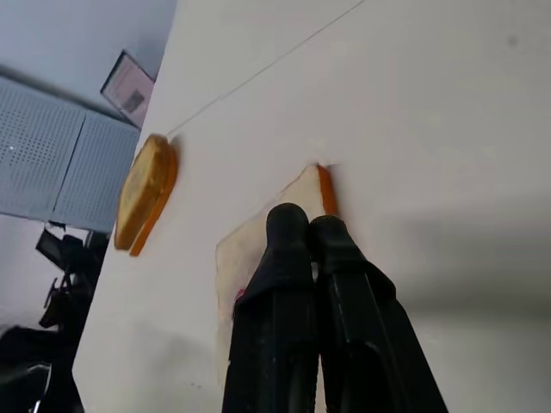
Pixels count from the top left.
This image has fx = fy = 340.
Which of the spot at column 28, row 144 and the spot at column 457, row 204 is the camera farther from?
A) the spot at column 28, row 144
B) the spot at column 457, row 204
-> A)
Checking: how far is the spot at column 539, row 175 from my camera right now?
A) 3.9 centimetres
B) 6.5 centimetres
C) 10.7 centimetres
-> C)
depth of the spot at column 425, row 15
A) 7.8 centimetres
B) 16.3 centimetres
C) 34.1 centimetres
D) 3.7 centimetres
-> B)
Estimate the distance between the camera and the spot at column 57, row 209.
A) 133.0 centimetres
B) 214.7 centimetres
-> A)
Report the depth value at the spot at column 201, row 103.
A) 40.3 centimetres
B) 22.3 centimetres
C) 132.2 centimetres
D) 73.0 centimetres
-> A)
